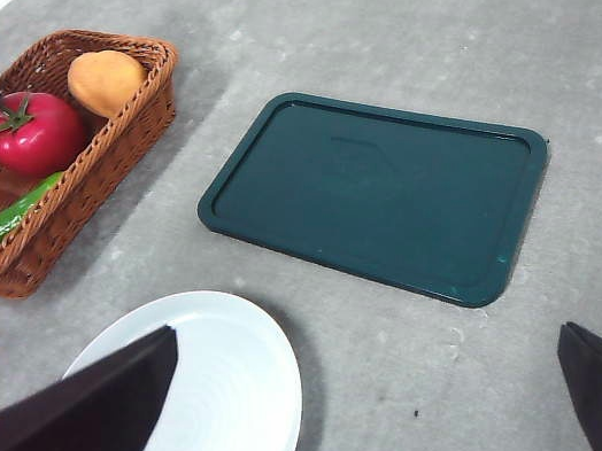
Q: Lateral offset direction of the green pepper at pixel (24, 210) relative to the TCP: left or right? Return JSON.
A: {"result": "left"}
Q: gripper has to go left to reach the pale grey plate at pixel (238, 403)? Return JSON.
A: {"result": true}
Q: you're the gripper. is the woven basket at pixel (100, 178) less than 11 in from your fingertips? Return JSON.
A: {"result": false}
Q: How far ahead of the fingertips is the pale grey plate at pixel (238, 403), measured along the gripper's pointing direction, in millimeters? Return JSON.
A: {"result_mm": 171}
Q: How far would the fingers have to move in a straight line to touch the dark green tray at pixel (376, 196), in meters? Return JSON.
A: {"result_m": 0.301}
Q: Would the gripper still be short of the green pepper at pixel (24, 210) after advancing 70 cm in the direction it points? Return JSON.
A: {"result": false}
